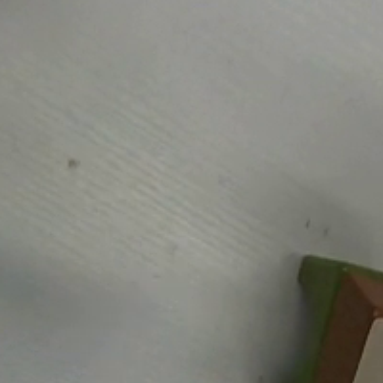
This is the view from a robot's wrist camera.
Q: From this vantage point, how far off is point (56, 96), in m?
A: Roughly 0.244 meters.
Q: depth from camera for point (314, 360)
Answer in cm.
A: I'd say 24.3 centimeters.
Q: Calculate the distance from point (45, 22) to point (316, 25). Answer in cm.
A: Looks like 9.5 centimeters.
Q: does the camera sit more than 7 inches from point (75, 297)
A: yes
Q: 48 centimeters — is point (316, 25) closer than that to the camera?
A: yes
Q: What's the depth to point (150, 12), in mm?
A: Maybe 254 millimeters.
